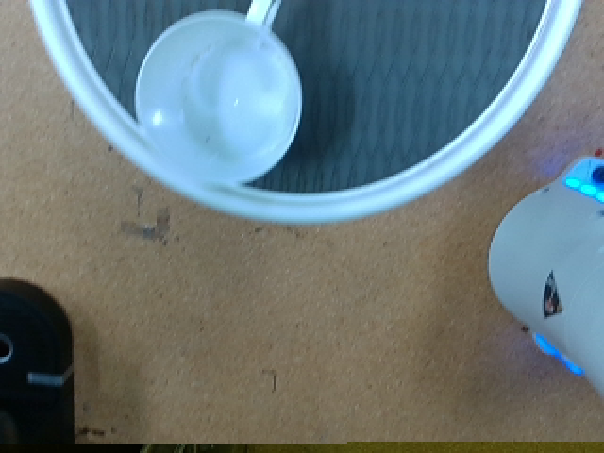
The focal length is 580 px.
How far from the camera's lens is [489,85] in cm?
32.8

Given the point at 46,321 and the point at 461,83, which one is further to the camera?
the point at 46,321

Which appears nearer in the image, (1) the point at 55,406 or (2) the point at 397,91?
(2) the point at 397,91

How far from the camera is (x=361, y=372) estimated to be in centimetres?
57.4

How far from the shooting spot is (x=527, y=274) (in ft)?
1.573

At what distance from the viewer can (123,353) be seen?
1.880 ft

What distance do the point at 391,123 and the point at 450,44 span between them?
53 mm

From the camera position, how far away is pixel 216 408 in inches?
23.12

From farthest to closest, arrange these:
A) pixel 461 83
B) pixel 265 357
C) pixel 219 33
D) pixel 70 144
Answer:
pixel 265 357 > pixel 70 144 > pixel 461 83 > pixel 219 33

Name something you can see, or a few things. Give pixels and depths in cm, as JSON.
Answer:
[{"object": "counter", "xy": [340, 321], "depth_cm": 56.0}]

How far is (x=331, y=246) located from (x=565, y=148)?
0.739 feet

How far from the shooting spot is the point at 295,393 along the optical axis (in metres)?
0.581

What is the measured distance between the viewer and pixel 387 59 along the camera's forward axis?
32.9 centimetres

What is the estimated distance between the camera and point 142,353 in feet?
1.880

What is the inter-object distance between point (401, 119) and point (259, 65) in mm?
88

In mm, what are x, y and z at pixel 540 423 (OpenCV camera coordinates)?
(231, 200, 586)

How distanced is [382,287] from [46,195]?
32.3 cm

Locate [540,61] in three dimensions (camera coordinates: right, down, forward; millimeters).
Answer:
(124, -89, 314)
